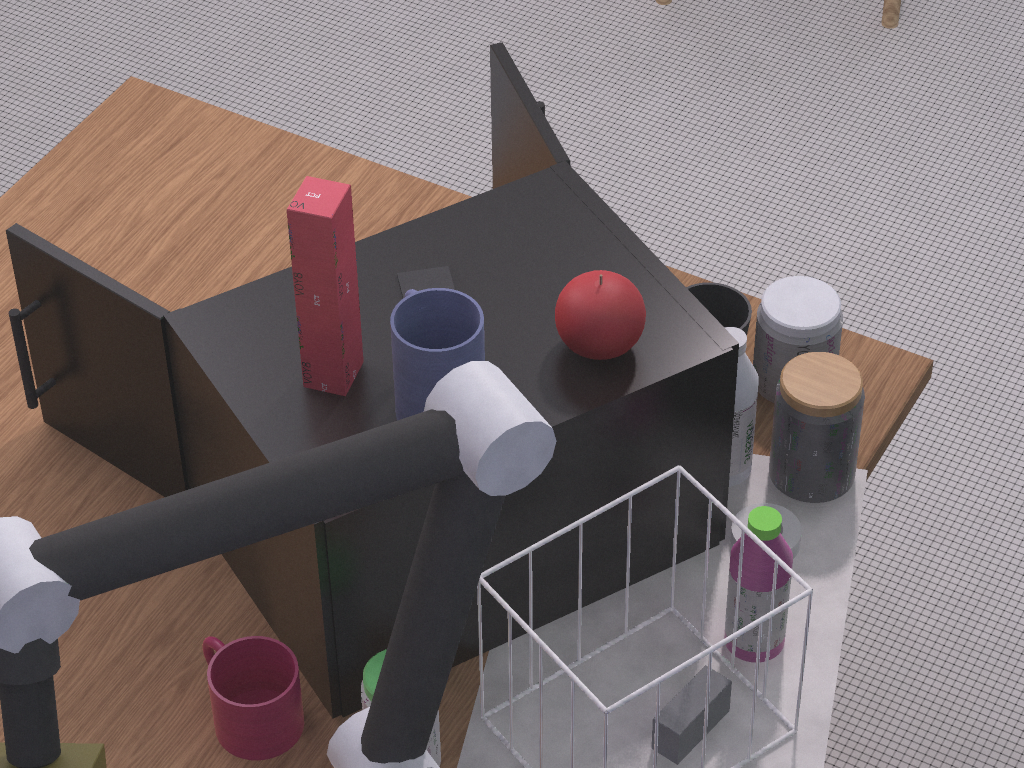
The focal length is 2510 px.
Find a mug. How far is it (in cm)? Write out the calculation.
Location: (432, 342)
Edges: (392, 355), (484, 350)
Size in pixels = √((484 − 392)² + (355 − 350)²) = 92 px
Real size ≈ 7.8 cm
Depth = focal length × real size ÷ size in pixels = 2510 × 7.8 ÷ 92 = 212.8 cm
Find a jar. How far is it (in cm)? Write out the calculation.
Location: (816, 427)
Edges: (810, 502), (823, 352)
Size in pixels = √((823 − 810)² + (502 − 352)²) = 151 px
Real size ≈ 15.1 cm
Depth = focal length × real size ÷ size in pixels = 2510 × 15.1 ÷ 151 = 251.0 cm
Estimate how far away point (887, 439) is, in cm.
256.3
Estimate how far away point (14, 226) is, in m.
2.39
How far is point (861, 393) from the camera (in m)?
2.41
